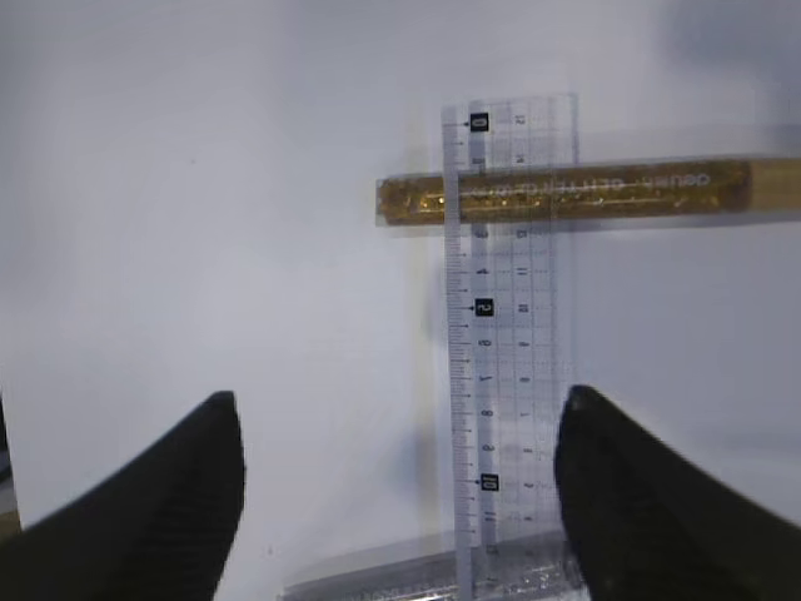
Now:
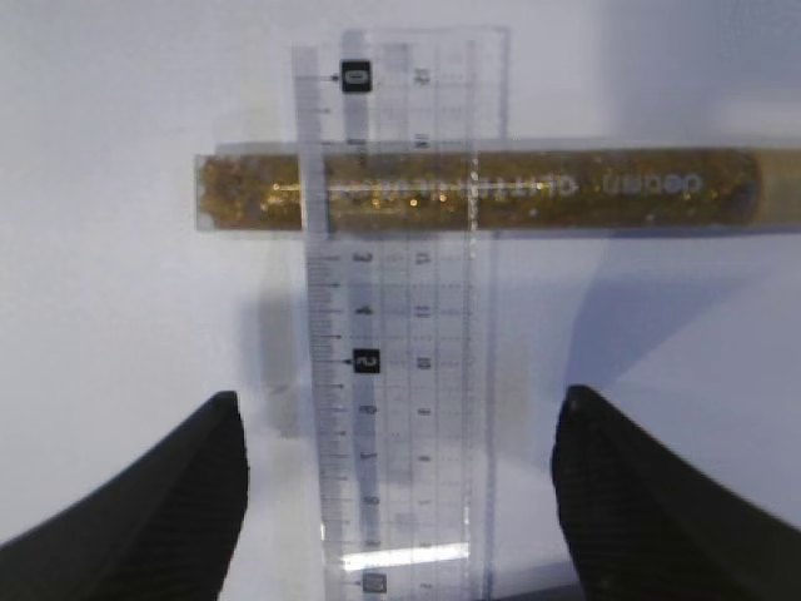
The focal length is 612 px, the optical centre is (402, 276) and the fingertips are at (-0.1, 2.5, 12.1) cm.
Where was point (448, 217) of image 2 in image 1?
[538, 208]
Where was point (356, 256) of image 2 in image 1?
[477, 234]
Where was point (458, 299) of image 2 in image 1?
[546, 262]
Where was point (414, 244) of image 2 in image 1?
[516, 226]
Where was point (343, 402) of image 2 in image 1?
[467, 337]
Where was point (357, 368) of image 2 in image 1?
[477, 313]
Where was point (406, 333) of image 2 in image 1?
[511, 287]
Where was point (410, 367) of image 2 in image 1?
[514, 311]
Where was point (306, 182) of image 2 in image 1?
[447, 188]
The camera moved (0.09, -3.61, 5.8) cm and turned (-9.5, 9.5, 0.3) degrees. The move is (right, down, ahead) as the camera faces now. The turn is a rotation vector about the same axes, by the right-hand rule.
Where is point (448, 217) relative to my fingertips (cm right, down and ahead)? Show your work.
Match in image 1: (538, 208)
Lens distortion: small
Without the rotation = (538, 208) rotated by (9.5, -9.5, -0.3) degrees = (436, 104)
Parallax in y = 104 − 217 = -113 px
Pixels from centre = 104 − 276 = -172 px
Depth = (focal length × move down − pixels from centre × move ahead) ÷ parallax = (612 × (-3.61) − (-172) × 5.8) ÷ (-113) = (-2209.32 − (-997.6)) ÷ (-113) = -1211.72 ÷ (-113) = 10.7 cm
Right of the camera = (x − centre x) × depth ÷ focal length = (448 − 402) × 10.7 ÷ 612 = 0.8 cm
Down from the camera = (y − centre y) × depth ÷ focal length = (217 − 276) × 10.7 ÷ 612 = -1.0 cm
From the fingertips = (right, down, depth) − fingertips = (0.8, -1.0, 10.7) − (-0.1, 2.5, 12.1) = (0.9, -3.5, -1.4) cm
Between the fingers? no
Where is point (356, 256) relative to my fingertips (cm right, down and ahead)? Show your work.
Match in image 1: (477, 234)
Lens distortion: small
Without the rotation = (477, 234) rotated by (9.5, -9.5, -0.3) degrees = (375, 130)
Parallax in y = 130 − 256 = -126 px
Pixels from centre = 130 − 276 = -146 px
Depth = (focal length × move down − pixels from centre × move ahead) ÷ parallax = (612 × (-3.61) − (-146) × 5.8) ÷ (-126) = (-2209.32 − (-846.8)) ÷ (-126) = -1362.52 ÷ (-126) = 10.8 cm
Right of the camera = (x − centre x) × depth ÷ focal length = (356 − 402) × 10.8 ÷ 612 = -0.8 cm
Down from the camera = (y − centre y) × depth ÷ focal length = (256 − 276) × 10.8 ÷ 612 = -0.4 cm
From the fingertips = (right, down, depth) − fingertips = (-0.8, -0.4, 10.8) − (-0.1, 2.5, 12.1) = (-0.7, -2.9, -1.3) cm
Between the fingers? no
